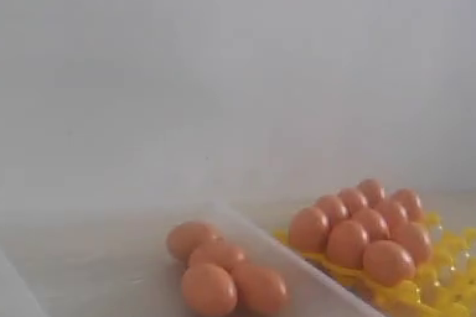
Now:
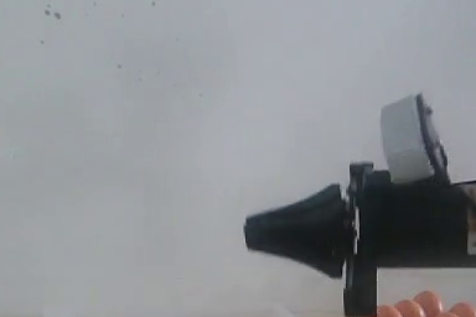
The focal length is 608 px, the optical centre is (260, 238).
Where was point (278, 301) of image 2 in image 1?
[218, 195]
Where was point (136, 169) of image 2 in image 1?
[50, 53]
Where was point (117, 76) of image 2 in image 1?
out of view
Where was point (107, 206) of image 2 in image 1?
[21, 97]
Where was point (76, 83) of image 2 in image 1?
out of view
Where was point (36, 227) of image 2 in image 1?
out of view
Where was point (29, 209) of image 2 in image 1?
out of view
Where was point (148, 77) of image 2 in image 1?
out of view
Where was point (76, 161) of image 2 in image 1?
out of view
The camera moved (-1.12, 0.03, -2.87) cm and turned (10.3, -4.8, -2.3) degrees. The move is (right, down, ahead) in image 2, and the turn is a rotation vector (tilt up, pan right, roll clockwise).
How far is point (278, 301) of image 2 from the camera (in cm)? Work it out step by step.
In image 1: (218, 195)
Lens distortion: small
Corrected for the turn = (218, 195) rotated by (-10.3, 4.8, 2.3) degrees = (269, 304)
Parallax in x = 269 − 278 = -9 px, too small to triangulate
Depth by eye ≈ 75.0 cm
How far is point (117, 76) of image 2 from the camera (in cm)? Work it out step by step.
In image 1: out of view, so can't triangulate
Depth by eye ≈ 59.4 cm
